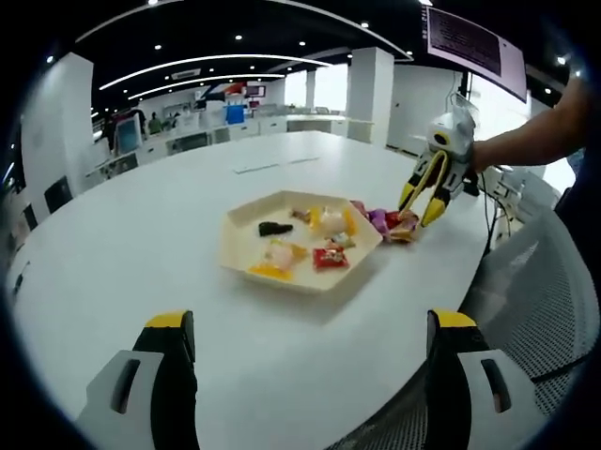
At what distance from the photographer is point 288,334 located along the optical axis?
173 mm

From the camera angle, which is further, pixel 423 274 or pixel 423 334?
pixel 423 274

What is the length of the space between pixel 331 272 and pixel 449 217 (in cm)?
33.3

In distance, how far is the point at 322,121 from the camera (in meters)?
2.831

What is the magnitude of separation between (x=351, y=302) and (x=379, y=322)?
0.131ft

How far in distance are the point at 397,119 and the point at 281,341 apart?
207.27 inches

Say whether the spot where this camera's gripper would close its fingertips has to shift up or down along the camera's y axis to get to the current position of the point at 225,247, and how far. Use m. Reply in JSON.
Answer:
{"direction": "up", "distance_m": 0.027}

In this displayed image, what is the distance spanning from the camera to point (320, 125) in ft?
9.626

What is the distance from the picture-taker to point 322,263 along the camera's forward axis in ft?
0.781

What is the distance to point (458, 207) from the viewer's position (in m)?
0.420

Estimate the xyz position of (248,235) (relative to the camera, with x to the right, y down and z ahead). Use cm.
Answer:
(-8.9, 1.1, 28.7)

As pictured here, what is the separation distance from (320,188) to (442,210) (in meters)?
0.273

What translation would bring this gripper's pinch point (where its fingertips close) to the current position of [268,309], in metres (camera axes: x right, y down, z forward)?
(-0.040, 0.036, 0.071)

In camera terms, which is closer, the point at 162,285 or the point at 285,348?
the point at 285,348

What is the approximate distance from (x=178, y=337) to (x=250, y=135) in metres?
2.576

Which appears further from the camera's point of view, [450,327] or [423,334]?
[423,334]

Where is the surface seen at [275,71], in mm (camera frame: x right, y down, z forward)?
(-1145, -5464, 5260)

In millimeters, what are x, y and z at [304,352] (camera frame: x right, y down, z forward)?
(-3, 114, 157)

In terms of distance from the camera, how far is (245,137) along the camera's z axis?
2205 mm

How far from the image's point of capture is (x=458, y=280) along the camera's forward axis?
0.734 feet

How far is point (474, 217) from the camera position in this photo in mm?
386

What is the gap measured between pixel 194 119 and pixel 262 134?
2.981 ft

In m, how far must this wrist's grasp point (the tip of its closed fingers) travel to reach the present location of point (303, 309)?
0.082

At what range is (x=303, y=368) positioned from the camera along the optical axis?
0.144 metres

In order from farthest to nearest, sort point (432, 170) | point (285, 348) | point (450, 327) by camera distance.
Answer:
1. point (432, 170)
2. point (285, 348)
3. point (450, 327)

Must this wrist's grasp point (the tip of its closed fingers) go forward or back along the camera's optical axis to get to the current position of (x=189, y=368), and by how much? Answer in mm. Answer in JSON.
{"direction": "back", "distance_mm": 68}

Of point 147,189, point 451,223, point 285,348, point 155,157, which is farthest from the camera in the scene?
point 155,157
